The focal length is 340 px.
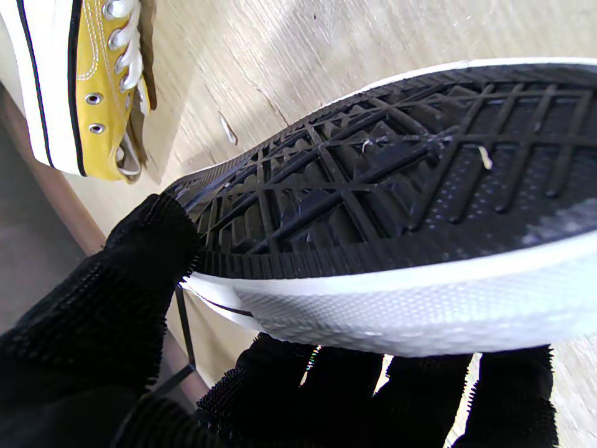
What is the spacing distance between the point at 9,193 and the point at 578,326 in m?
0.616

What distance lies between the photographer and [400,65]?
119mm

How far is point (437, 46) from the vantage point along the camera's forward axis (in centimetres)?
11.1

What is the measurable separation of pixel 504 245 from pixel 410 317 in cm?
2.3

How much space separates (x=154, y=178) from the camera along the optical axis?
283 mm

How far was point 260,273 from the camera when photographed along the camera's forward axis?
0.086 metres

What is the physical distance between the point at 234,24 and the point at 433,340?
0.488ft

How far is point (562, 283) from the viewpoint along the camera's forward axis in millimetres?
63

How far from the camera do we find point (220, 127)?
7.60 inches

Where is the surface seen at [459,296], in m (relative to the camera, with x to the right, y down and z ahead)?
(0.032, 0.014, 0.068)

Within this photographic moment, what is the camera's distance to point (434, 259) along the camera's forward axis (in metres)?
0.067

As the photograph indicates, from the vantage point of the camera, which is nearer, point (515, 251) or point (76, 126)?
point (515, 251)

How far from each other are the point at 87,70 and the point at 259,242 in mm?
157

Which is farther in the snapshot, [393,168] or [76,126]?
[76,126]

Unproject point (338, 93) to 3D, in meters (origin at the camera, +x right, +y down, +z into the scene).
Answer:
(0.015, -0.051, 0.136)

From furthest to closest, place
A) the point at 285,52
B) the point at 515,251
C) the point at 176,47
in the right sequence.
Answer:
the point at 176,47 → the point at 285,52 → the point at 515,251

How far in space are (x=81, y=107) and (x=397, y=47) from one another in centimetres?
18.0

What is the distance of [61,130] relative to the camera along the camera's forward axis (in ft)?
0.687

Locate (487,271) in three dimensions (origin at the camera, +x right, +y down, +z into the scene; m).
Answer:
(0.035, 0.009, 0.064)

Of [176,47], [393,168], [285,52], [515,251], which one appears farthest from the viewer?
[176,47]

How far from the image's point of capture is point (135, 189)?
0.322m

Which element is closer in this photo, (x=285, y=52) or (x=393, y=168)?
(x=393, y=168)

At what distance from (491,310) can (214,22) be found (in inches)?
6.40
